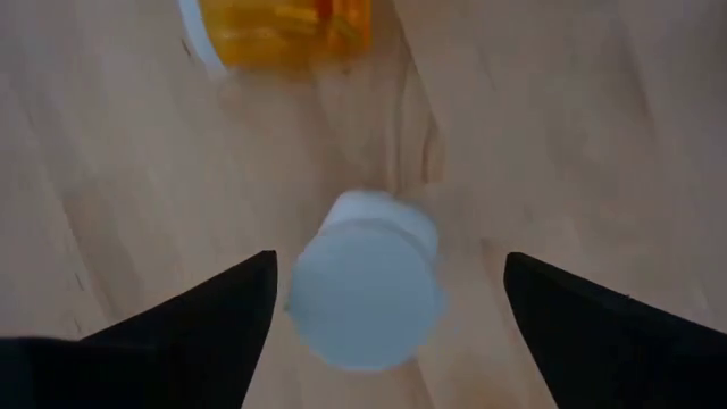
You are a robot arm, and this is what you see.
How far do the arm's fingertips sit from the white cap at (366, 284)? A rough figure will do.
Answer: 2 cm.
